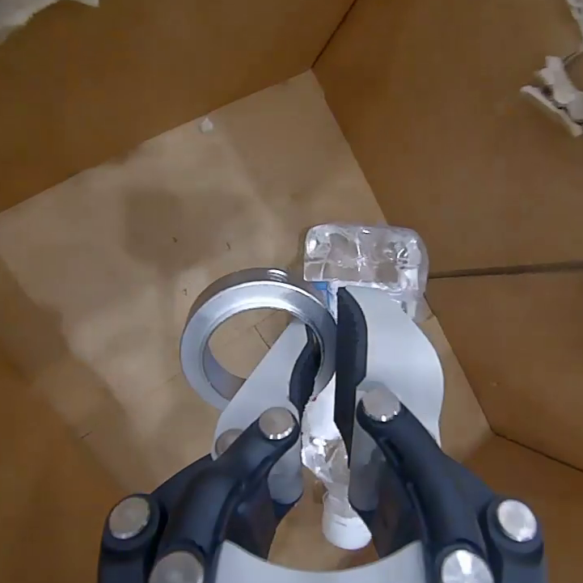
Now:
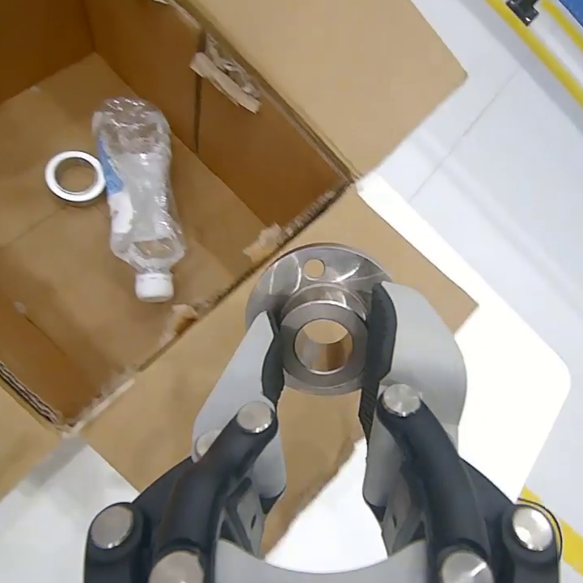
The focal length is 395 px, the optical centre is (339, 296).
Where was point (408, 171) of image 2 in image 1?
hidden
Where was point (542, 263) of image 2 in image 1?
out of view
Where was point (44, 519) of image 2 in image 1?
out of view
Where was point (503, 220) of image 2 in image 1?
hidden
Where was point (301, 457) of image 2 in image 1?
out of view
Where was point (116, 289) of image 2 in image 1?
hidden
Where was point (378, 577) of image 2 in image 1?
on the gripper
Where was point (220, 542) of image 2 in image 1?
on the gripper
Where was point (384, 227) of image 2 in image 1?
out of view
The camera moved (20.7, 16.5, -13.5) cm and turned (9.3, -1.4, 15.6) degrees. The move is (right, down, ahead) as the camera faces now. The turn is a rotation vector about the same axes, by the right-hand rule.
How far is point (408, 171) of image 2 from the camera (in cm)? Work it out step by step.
In image 1: hidden, so can't triangulate
Depth ≈ 129.1 cm
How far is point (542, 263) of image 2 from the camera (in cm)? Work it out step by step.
In image 1: out of view, so can't triangulate
Depth ≈ 142.7 cm
